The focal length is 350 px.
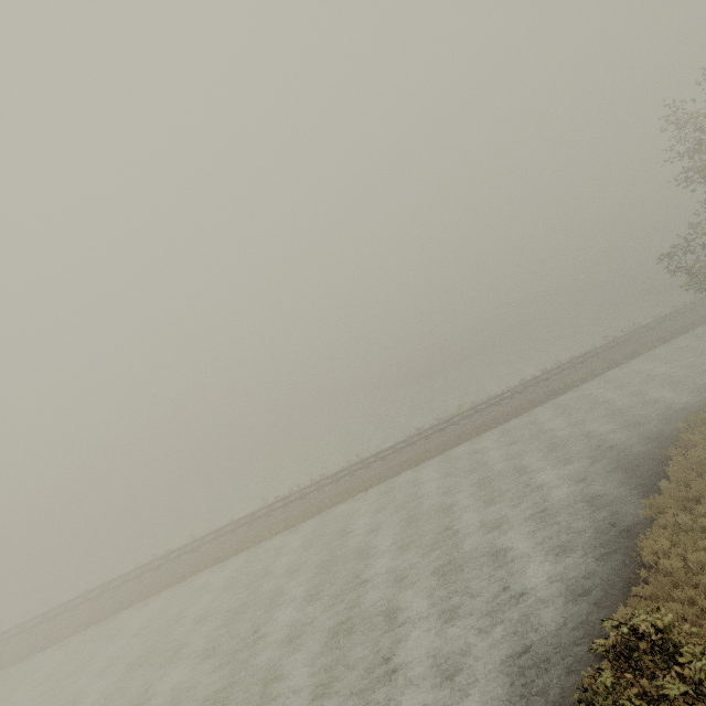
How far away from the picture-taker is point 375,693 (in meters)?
11.3

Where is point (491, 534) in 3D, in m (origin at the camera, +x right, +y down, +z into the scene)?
(6.45, 8.46, 16.45)

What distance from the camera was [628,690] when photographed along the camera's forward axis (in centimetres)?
673

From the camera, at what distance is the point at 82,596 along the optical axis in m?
26.2

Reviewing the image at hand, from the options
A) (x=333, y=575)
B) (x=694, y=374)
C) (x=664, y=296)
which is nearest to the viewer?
(x=333, y=575)

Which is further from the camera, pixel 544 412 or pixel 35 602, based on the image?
pixel 35 602

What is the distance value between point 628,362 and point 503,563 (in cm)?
2539

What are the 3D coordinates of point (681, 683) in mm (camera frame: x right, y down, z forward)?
(5614, 5652, 6039)

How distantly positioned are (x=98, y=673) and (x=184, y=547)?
9.09m

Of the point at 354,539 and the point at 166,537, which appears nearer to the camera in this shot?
the point at 354,539

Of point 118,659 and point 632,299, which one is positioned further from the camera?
point 632,299

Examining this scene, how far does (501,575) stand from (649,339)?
102ft

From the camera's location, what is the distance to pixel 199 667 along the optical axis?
622 inches

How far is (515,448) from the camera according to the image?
937 inches

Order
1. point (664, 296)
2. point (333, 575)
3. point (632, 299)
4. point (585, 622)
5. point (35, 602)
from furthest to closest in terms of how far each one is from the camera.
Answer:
1. point (632, 299)
2. point (664, 296)
3. point (35, 602)
4. point (333, 575)
5. point (585, 622)

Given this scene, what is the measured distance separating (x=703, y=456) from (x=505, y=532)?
8.84 metres

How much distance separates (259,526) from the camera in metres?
26.3

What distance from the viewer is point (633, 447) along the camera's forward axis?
60.4 ft

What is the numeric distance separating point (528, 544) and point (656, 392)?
54.0 ft
